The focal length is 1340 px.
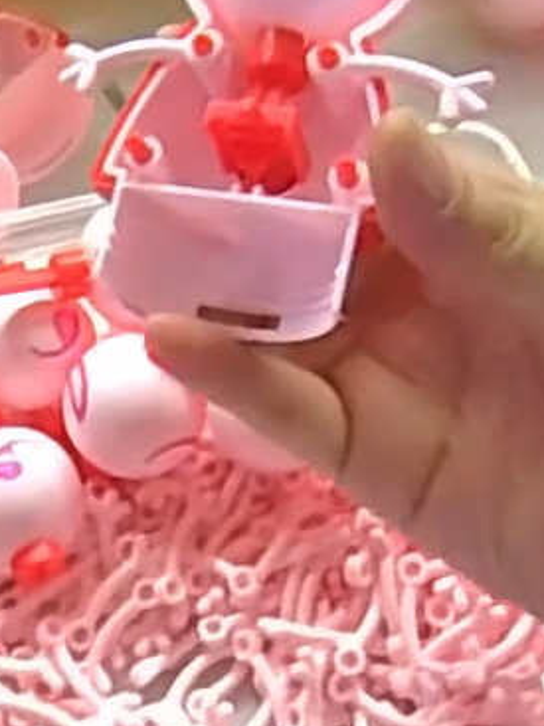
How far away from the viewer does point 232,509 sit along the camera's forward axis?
34.3cm

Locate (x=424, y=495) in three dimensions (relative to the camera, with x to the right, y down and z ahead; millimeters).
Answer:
(29, 25, 266)

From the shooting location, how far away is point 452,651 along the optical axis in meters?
0.321

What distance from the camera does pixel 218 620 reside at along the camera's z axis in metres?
0.328

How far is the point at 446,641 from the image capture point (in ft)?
1.055

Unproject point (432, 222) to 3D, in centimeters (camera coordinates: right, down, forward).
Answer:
(2.6, -2.3, 22.0)

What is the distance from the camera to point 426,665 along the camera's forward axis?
0.319m

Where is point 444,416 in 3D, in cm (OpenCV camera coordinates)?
(3.3, 1.0, 26.9)

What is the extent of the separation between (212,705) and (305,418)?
0.095 meters

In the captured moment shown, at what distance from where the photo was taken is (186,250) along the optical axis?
24.8cm

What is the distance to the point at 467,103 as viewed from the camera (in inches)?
9.02

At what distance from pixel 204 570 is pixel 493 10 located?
0.225 m

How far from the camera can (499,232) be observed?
0.225 metres

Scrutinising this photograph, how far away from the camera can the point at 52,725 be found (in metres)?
0.314
